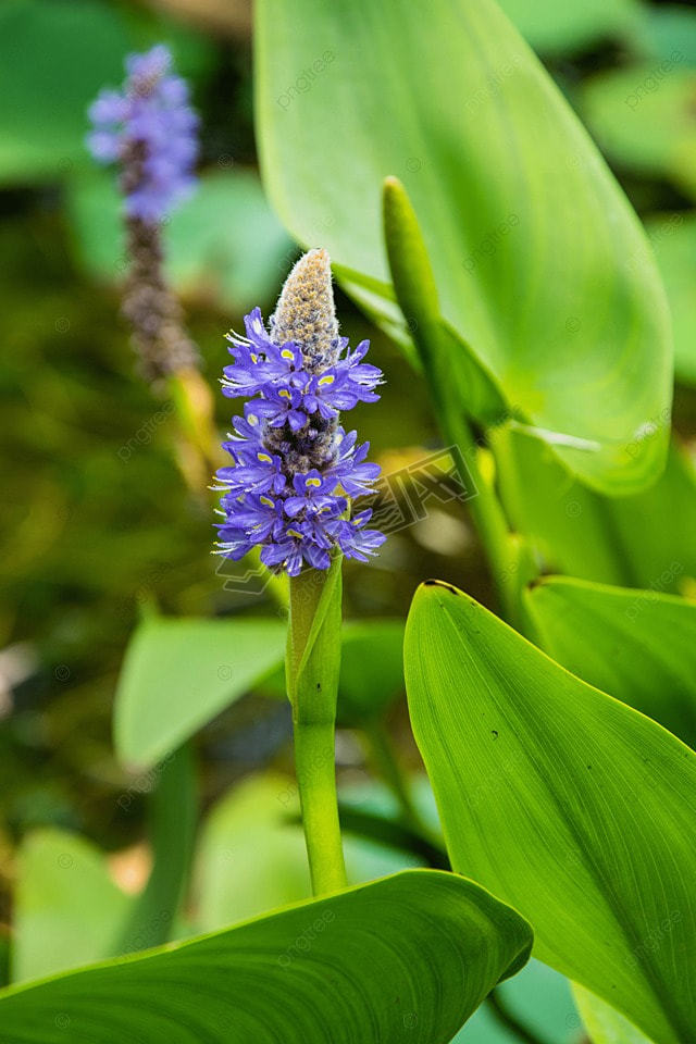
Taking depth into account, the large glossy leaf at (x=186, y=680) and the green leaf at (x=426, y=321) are 0.135m apart.
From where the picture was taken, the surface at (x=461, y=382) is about 0.428m away.
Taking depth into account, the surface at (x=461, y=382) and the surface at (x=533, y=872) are 0.135m apart.
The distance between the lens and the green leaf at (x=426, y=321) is 0.403m.
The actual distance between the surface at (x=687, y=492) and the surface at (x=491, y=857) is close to 0.172m.
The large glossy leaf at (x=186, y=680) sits 0.469m from the camera.
